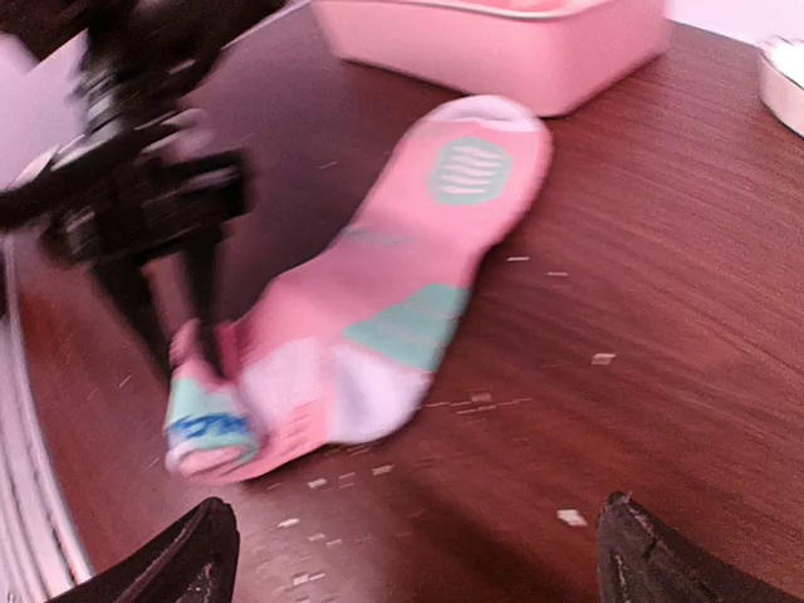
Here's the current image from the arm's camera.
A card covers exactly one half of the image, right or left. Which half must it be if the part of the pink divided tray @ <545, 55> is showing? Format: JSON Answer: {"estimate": "left"}
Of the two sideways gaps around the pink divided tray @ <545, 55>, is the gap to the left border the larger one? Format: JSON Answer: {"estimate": "yes"}
